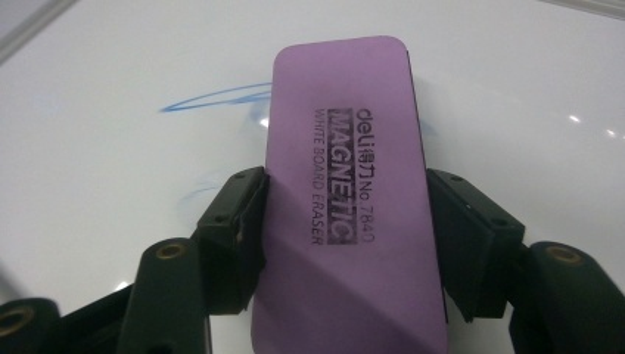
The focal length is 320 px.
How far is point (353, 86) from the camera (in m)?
0.098
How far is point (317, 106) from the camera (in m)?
0.097
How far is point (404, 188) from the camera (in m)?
0.084
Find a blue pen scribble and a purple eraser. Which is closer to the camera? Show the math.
Blue pen scribble: at (257, 93), depth ~ 15.4 cm
Purple eraser: at (348, 298), depth ~ 7.6 cm
Comparison: 7.6 < 15.4
Answer: purple eraser
